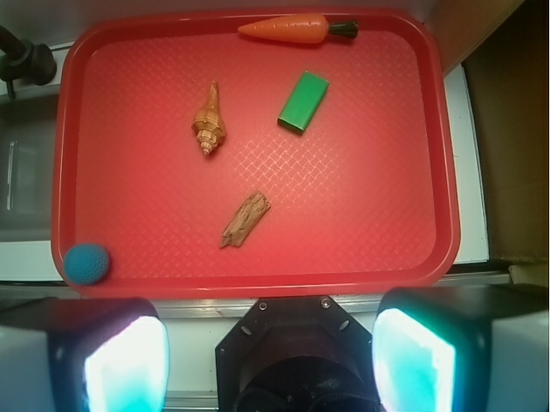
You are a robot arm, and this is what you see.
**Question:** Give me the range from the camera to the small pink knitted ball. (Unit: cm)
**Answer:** Not in this picture.

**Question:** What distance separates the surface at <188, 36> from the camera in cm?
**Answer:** 31.4

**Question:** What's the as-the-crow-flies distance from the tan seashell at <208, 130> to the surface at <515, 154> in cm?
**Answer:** 29.3

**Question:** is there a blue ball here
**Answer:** Yep.

